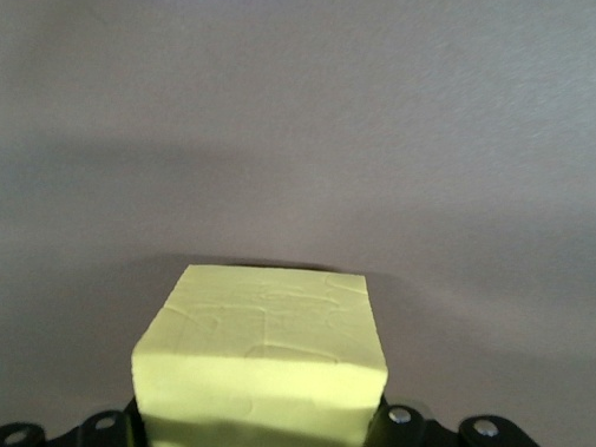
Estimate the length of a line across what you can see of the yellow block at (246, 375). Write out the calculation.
Physical size ≈ 6.3 cm
Edge pixels: (133, 375), (386, 375)
Size in the image = 386 - 133 = 253 px
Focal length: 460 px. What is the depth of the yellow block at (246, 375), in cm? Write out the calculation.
Distance = focal length * physical size / size in the image = 460 * 6.3 / 253 = 11.5 cm
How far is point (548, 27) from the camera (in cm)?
16.6
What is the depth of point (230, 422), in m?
0.115
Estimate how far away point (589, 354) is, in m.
0.186
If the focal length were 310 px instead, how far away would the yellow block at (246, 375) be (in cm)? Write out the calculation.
Distance = focal length * physical size / size in the image = 310 * 6.3 / 253 = 7.7 cm
